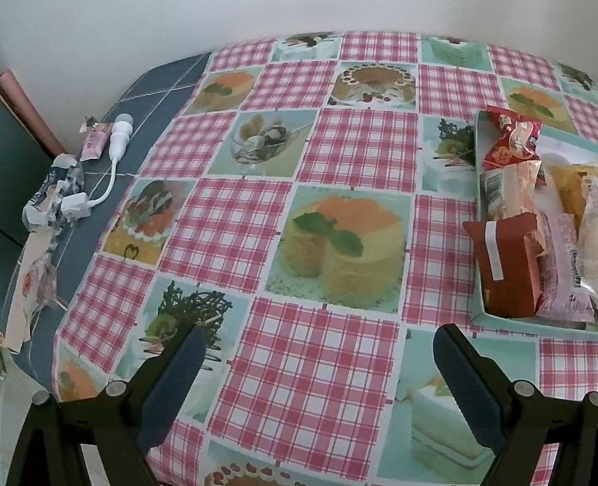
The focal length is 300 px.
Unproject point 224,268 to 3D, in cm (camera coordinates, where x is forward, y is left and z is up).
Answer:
(27.5, 7.0, -2.3)

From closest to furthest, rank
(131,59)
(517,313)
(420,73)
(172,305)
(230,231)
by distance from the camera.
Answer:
1. (517,313)
2. (172,305)
3. (230,231)
4. (420,73)
5. (131,59)

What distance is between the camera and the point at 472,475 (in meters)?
0.13

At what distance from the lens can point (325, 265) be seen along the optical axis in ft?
0.83

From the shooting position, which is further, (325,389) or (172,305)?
(172,305)

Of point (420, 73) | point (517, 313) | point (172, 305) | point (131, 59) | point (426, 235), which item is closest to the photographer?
point (517, 313)

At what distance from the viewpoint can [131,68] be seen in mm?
646

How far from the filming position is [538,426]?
1.75 inches

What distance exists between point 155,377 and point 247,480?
6.43 inches

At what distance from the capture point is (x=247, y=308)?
249 millimetres

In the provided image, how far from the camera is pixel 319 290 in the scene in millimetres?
243

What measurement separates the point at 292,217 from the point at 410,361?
0.546 ft

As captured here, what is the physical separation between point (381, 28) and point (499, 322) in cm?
50.9

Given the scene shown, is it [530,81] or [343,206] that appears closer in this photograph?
[343,206]

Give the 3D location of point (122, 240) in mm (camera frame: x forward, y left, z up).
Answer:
(331, 224, 4)

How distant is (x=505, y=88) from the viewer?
308mm

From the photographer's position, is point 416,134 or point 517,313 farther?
point 416,134

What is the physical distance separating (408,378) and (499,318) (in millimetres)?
78

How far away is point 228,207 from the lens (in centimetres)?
31.0

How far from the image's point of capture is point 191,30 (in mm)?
522

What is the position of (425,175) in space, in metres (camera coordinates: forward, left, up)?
(0.274, -0.126, 0.068)

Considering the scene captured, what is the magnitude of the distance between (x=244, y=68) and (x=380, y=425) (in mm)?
531

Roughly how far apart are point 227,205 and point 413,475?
0.982 ft
